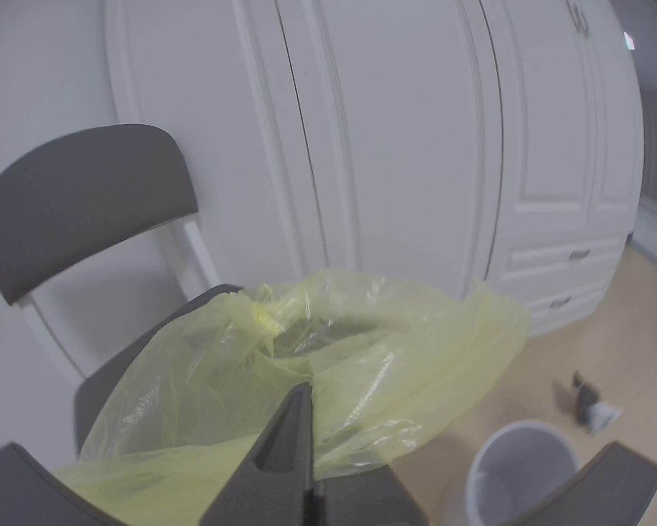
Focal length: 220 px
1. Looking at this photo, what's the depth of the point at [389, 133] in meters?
approximately 0.359 meters
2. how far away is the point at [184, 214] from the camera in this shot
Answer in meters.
approximately 0.371 meters
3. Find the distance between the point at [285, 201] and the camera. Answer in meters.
approximately 0.416 meters
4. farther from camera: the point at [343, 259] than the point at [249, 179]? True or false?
true
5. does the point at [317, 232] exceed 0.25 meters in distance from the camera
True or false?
true
